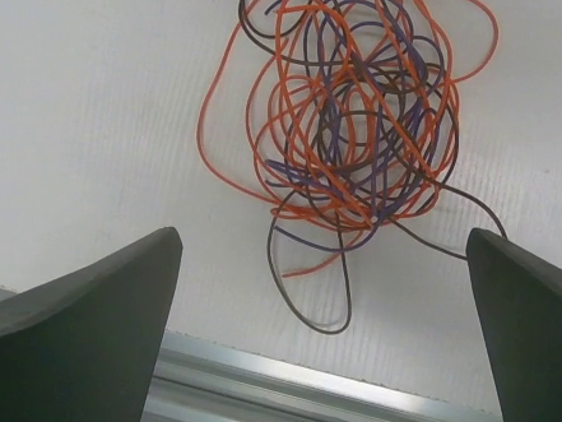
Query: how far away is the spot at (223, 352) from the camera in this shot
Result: 0.306m.
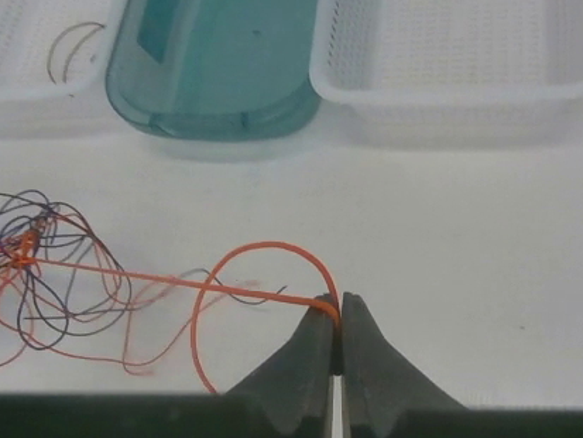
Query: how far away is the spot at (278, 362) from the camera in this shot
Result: 0.095m.
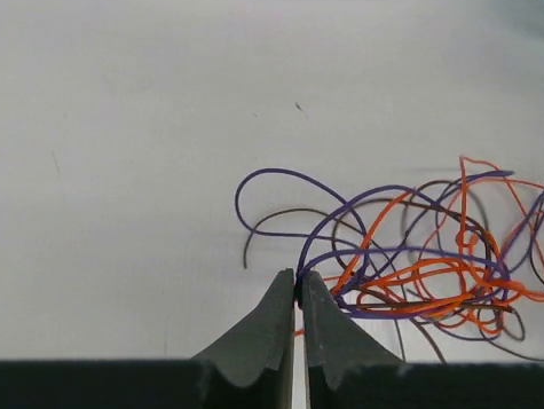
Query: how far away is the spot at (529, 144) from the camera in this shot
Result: 0.331m.
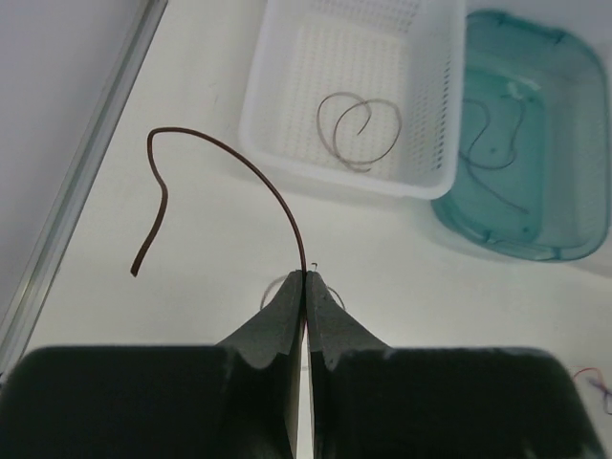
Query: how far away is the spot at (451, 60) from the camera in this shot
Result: 0.494m.
